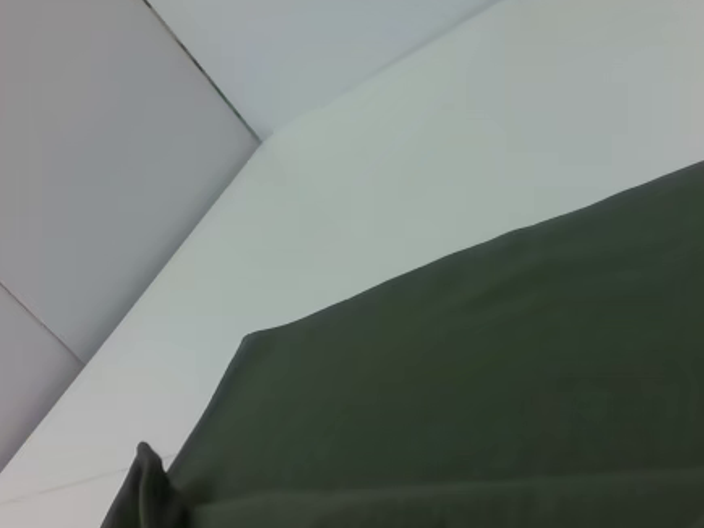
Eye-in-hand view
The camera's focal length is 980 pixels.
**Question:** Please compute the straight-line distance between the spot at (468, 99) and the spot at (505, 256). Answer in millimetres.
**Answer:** 320 millimetres

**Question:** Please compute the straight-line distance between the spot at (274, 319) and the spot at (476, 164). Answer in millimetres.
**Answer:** 191 millimetres

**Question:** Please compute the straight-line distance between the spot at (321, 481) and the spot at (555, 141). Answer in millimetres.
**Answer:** 284 millimetres

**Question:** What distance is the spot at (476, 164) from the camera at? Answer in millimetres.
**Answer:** 710 millimetres

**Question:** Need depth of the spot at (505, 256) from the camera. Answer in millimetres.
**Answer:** 561 millimetres

